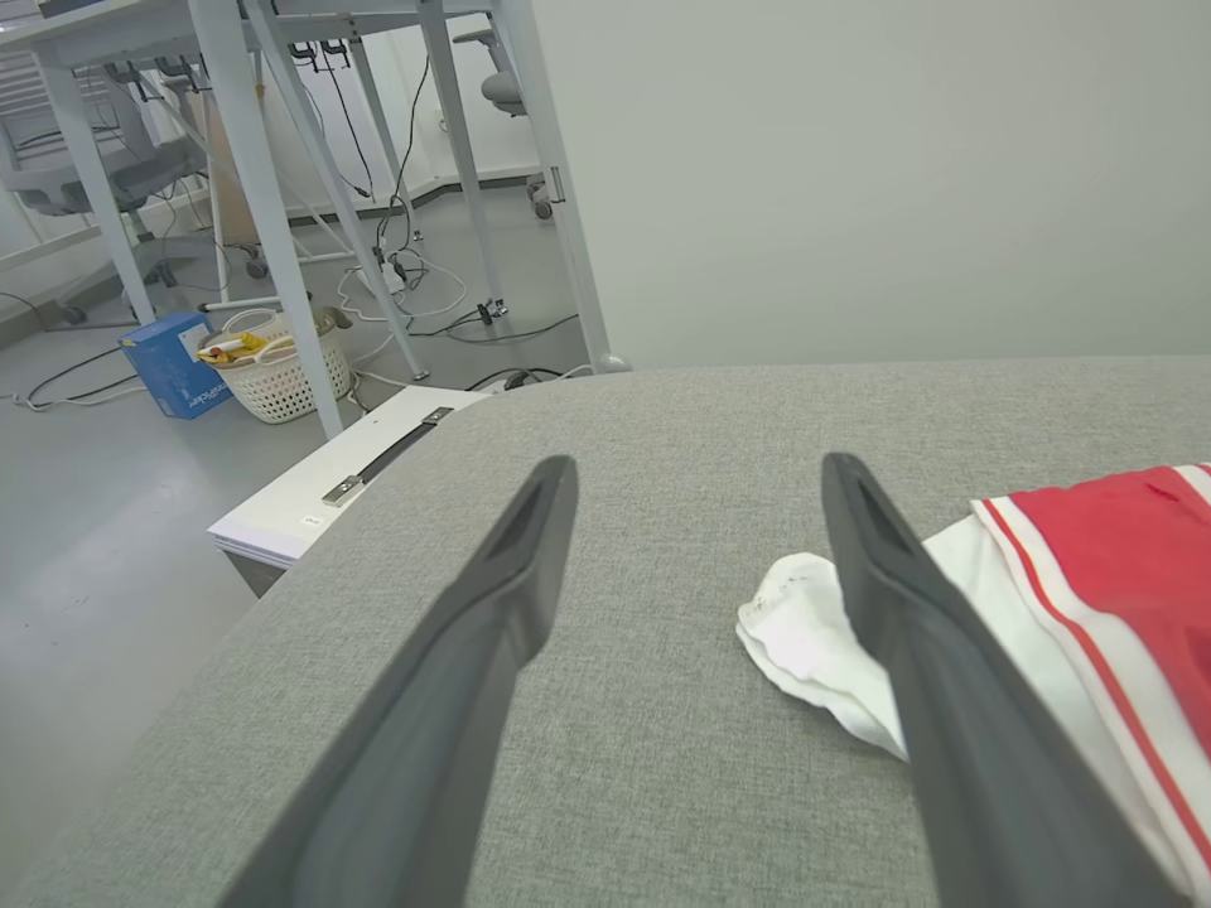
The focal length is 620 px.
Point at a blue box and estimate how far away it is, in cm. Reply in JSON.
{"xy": [186, 386], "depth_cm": 131.3}
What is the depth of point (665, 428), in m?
0.355
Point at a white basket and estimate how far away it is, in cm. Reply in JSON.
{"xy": [264, 380], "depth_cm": 118.5}
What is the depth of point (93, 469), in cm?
125.2
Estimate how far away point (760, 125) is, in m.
0.538
